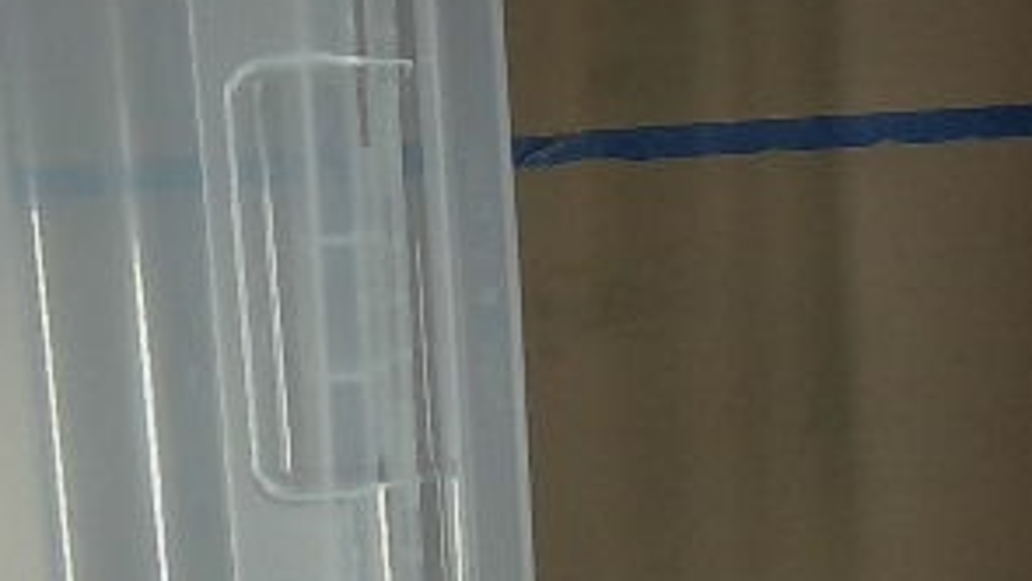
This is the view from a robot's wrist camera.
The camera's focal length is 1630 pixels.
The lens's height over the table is 49.9 centimetres.
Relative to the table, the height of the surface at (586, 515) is 0.0 centimetres.
